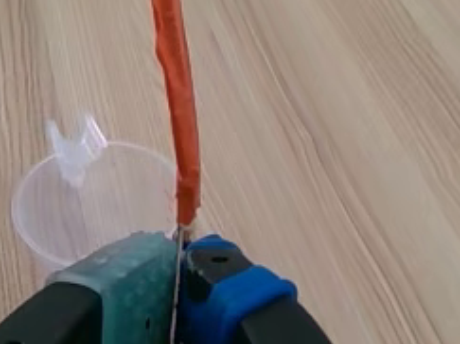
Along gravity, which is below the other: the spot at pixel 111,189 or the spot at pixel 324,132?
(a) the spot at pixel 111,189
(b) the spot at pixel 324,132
b
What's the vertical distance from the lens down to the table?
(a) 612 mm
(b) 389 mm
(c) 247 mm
b
